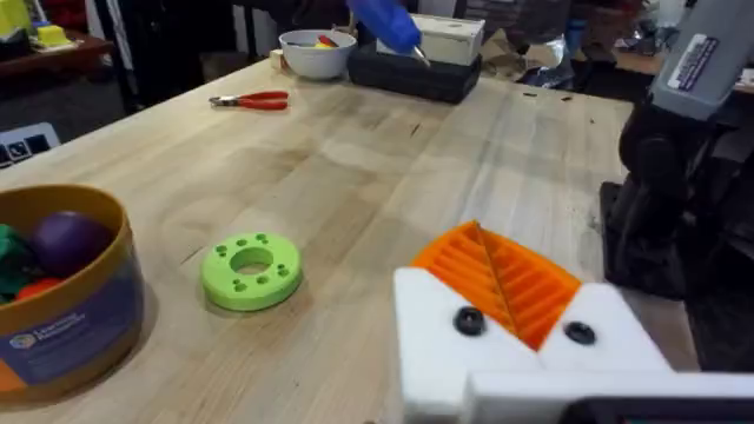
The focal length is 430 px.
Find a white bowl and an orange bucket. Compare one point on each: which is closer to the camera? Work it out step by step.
White bowl: pixel (315, 52), depth ≈ 80.5 cm
Orange bucket: pixel (65, 299), depth ≈ 25.3 cm
Depths: 25.3 < 80.5
Answer: orange bucket
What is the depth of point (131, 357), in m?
0.324
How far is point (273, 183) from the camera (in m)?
0.536
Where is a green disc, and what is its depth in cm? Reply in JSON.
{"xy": [251, 270], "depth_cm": 40.1}
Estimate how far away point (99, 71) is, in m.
3.421
